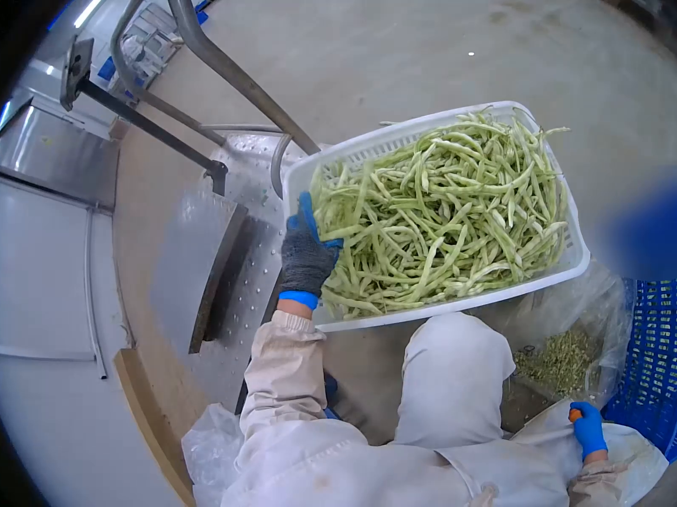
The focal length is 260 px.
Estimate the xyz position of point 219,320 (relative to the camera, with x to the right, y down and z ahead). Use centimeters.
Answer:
(-42.8, 22.9, 83.4)

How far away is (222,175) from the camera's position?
805 mm

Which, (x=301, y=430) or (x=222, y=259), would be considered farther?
(x=222, y=259)

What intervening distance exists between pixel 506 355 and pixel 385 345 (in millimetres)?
482

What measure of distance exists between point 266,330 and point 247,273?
51.5 centimetres

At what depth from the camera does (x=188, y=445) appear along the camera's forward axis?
1.917ft

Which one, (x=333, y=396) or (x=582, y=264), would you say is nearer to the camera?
(x=582, y=264)

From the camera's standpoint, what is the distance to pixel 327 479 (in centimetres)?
13.9

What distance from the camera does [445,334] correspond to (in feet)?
0.94

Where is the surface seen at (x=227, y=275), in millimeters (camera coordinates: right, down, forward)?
(-383, 70, 838)

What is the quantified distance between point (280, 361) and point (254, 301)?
0.50 m

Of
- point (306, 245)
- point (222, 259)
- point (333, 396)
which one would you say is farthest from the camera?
point (333, 396)

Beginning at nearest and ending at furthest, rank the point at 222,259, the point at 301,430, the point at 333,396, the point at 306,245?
the point at 301,430, the point at 306,245, the point at 222,259, the point at 333,396

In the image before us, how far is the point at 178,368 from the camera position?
1223mm

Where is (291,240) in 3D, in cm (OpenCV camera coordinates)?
(-6.8, -1.9, 37.9)

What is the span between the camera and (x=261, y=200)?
2.726 ft

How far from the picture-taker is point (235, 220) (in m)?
0.74

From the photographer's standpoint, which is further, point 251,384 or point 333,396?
point 333,396

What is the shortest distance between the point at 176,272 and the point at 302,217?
80.3 cm

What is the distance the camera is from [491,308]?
666 mm

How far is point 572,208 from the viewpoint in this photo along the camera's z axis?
0.33 metres

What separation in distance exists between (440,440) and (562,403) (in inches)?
19.86

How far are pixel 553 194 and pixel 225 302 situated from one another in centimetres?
97.0
